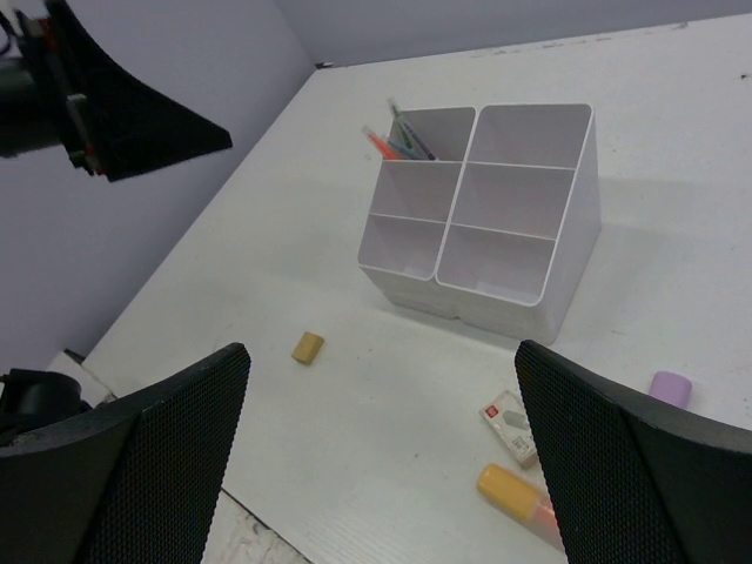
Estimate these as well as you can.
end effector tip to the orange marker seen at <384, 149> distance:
33.6 cm
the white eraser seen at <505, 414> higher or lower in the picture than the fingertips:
lower
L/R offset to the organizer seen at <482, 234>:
8.1 cm right
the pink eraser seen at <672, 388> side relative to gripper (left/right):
right
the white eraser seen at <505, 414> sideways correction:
9.5 cm right
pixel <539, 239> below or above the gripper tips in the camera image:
above
